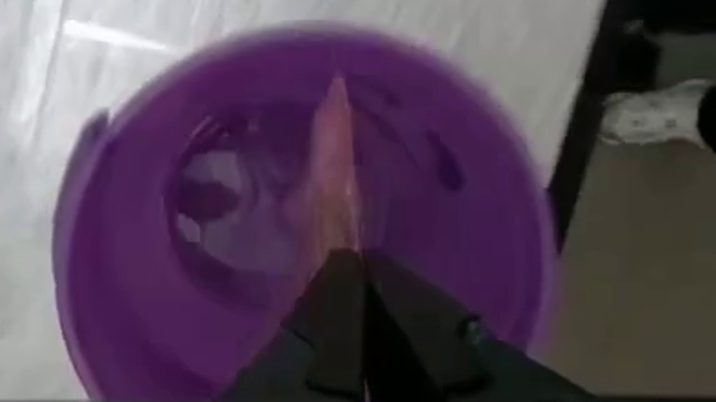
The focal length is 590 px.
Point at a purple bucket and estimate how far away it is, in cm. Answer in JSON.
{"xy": [155, 328], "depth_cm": 20.9}
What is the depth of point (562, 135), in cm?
30.5
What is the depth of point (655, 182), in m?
1.259
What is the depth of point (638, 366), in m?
1.342
